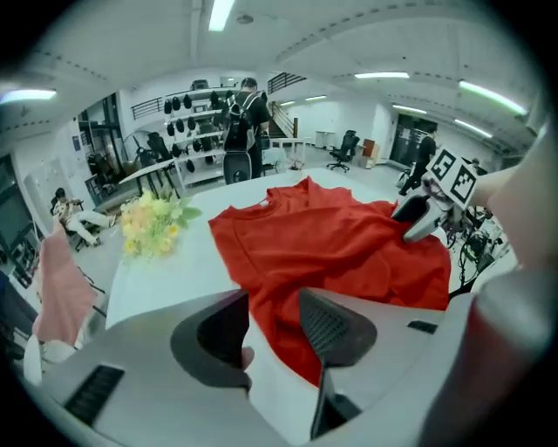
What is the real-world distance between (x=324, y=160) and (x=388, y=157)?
3.700 metres

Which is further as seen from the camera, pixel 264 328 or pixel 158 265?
pixel 158 265

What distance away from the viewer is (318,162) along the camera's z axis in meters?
3.861

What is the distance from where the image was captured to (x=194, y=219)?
0.287 meters

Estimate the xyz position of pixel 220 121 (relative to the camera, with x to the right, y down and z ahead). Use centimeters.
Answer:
(-108.7, -196.8, 205.8)

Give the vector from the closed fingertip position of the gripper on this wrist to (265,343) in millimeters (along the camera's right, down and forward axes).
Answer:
(-20, 82, 8)

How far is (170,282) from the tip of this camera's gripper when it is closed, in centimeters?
19.1

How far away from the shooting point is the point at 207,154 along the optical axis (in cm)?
221.7

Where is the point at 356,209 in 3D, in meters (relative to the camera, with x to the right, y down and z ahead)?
(0.181, -0.033, 0.272)

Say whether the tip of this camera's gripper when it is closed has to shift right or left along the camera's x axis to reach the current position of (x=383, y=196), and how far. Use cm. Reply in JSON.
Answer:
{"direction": "right", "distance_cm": 39.5}

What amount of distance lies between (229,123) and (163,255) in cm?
125.2

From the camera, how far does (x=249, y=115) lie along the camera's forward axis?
1004 millimetres

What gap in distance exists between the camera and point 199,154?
2176mm

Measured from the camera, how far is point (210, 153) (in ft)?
7.384

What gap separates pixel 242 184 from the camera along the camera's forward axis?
453 millimetres

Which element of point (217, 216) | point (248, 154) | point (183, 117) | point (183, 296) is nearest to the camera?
point (183, 296)

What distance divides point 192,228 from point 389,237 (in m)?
0.404

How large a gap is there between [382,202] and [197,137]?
2890mm

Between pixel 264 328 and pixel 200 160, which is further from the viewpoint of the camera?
pixel 200 160

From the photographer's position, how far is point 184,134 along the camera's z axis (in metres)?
1.884

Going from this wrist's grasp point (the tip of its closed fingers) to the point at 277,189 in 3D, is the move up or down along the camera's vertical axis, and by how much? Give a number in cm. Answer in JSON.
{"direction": "up", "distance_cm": 15.1}

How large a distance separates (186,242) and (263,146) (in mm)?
2291

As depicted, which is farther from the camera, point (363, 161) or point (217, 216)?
point (363, 161)

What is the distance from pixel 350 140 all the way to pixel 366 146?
174.5 centimetres

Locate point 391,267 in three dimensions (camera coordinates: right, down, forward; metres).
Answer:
(0.184, 0.070, 0.164)

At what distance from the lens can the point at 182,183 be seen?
2.311m

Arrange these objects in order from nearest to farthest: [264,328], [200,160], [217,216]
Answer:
[264,328] → [217,216] → [200,160]
